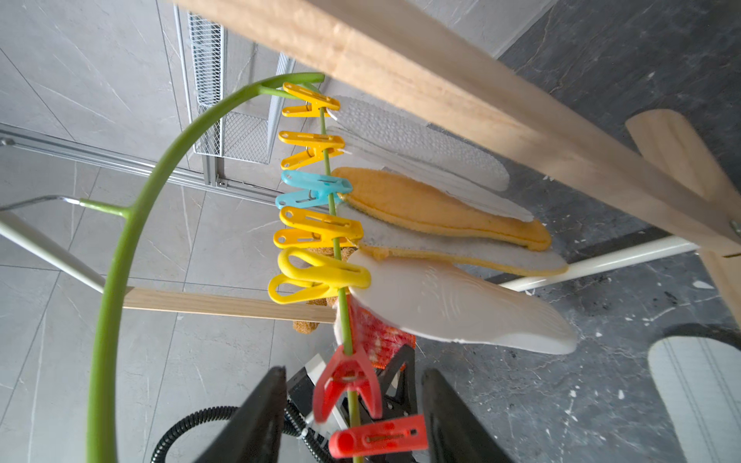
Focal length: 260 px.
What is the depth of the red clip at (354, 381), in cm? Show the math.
Real size ≈ 3.3 cm
Opposite edges: (316, 385), (377, 380)
Size in pixels = √((377 - 316)² + (385 - 380)²) = 61 px
Depth = focal length · real size / size in pixels = 260 · 3.3 / 61 = 14.1 cm
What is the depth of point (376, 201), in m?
0.207
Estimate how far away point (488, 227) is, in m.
0.240
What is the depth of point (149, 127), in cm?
59.7
